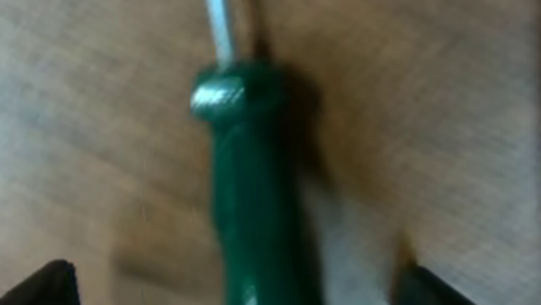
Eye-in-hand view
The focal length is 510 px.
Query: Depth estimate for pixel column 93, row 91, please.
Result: roughly 9.4cm
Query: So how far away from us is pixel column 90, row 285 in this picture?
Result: roughly 11.0cm
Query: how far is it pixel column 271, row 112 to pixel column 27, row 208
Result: roughly 5.7cm
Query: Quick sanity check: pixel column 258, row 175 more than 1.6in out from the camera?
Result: yep
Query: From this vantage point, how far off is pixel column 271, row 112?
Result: roughly 8.6cm
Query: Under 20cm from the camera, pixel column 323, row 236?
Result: yep
